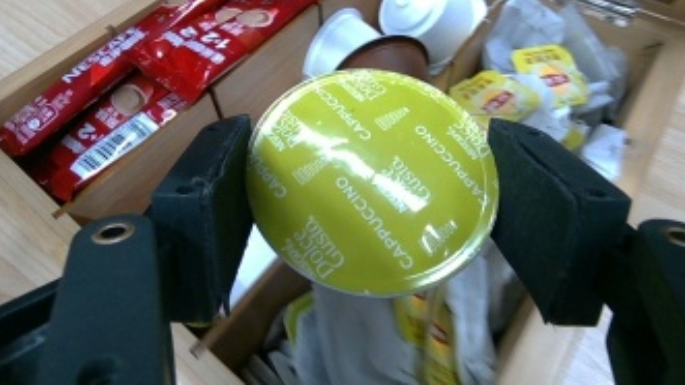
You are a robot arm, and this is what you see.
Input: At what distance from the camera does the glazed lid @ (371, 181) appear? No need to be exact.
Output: The glazed lid @ (371, 181) has a depth from the camera of 8 centimetres.
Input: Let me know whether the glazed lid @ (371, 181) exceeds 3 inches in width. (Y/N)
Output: N.
